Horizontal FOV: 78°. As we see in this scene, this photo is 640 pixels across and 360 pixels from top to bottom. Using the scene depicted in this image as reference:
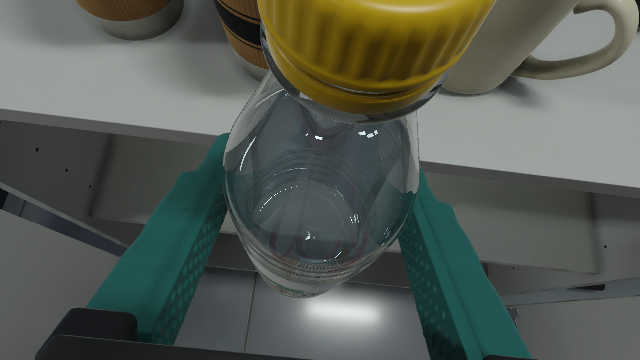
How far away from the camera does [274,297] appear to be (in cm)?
98.0

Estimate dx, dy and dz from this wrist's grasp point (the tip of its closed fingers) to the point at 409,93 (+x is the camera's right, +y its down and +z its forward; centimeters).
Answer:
(1.4, -0.5, -11.3)

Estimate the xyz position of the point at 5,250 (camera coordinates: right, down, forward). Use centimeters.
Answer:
(-33.7, 7.6, 42.6)

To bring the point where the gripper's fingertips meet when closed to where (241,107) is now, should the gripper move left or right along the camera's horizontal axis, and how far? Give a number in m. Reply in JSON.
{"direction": "left", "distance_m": 0.049}

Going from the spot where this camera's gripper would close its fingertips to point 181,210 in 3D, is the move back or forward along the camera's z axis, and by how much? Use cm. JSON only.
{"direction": "back", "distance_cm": 6.0}

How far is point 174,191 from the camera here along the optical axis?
11.7cm

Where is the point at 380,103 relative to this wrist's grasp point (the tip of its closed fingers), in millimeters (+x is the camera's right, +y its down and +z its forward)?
(10, -3, -113)

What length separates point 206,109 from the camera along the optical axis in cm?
25.0

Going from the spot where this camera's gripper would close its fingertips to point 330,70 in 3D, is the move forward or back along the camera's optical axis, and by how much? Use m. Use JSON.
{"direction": "back", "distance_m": 0.118}

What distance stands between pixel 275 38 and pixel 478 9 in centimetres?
2.5

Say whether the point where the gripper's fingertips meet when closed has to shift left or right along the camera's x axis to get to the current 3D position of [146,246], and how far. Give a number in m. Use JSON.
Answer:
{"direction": "left", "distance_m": 0.040}

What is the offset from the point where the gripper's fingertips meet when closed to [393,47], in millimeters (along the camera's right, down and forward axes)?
(9, -7, -124)

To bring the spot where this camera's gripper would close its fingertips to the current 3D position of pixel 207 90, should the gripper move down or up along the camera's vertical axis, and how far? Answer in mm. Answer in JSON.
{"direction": "up", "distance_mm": 50}

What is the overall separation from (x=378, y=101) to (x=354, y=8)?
0.016 m

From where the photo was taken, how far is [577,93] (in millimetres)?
279

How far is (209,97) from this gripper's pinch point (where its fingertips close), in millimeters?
118

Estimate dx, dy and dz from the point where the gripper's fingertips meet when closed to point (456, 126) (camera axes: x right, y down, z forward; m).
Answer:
(0.091, -0.028, 0.093)

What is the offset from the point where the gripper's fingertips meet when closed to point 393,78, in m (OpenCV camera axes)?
(0.010, -0.005, -0.118)

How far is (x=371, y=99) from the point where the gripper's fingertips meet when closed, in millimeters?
114

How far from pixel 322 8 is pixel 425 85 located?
0.021 meters
